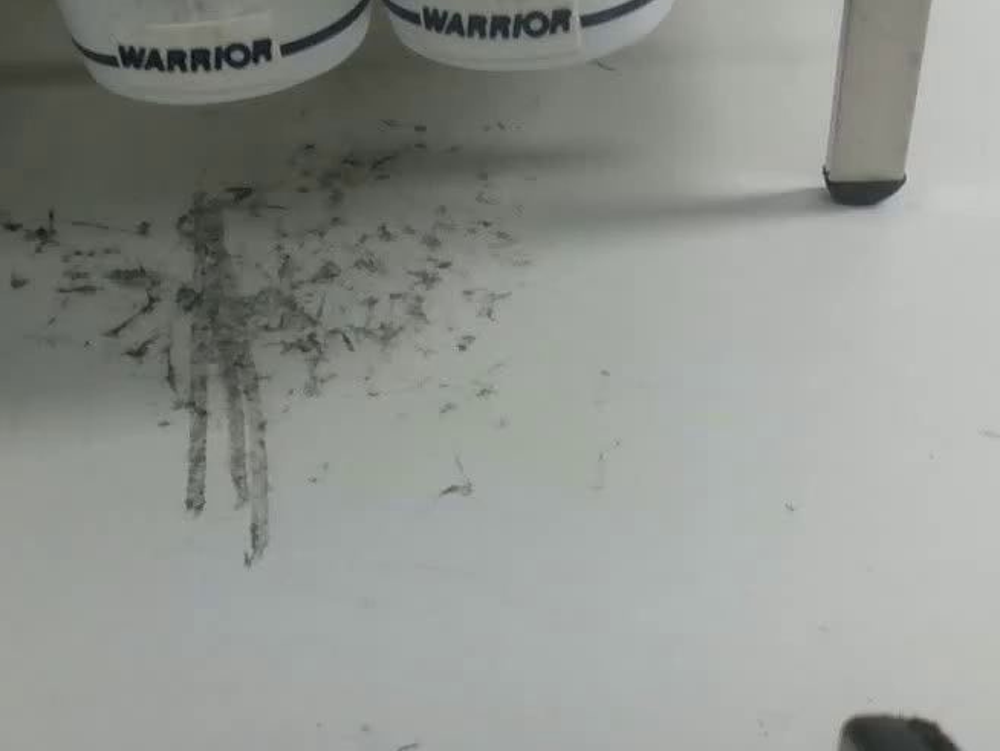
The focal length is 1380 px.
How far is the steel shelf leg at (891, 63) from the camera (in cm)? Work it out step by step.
Real size ≈ 2.1 cm
Opposite edges: (837, 58), (921, 67)
Size in the image = sqrt((921 - 837)^2 + (67 - 58)^2) = 84 px
Distance = focal length * real size / size in the image = 1380 * 2.1 / 84 = 34.5 cm
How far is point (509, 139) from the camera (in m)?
0.420
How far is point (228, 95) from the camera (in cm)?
30.4
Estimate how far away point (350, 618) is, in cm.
28.7
